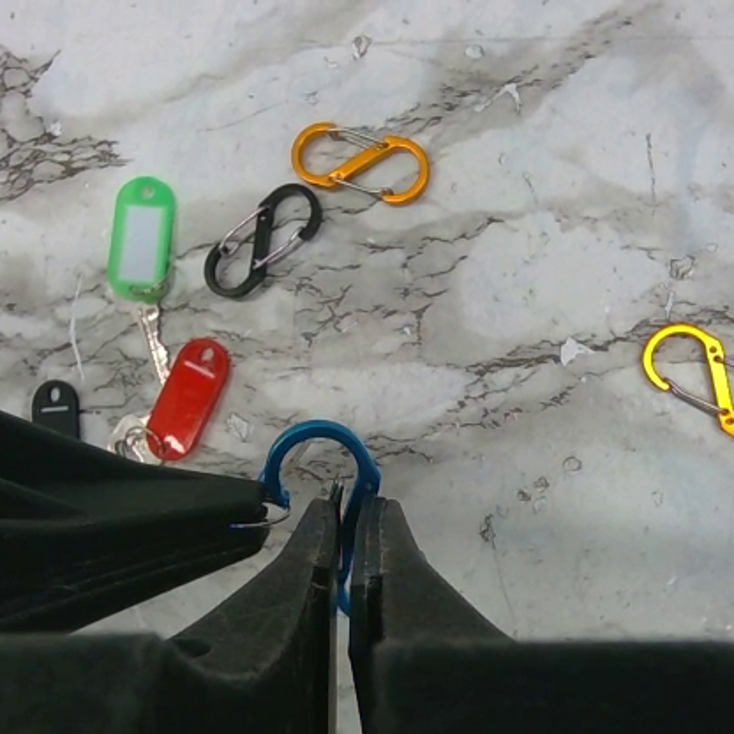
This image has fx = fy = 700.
Query: In the real world, how wide is the green tag at pixel (138, 254)?
Result: ~22 millimetres.
Query: Range to the black clip at pixel (263, 230)?
Result: ~254 millimetres.
Query: Tell me the actual length of the green tag at pixel (138, 254).
Result: ~49 millimetres.
Query: i need the depth for the blue clip at pixel (274, 486)
Result: ~155 millimetres.
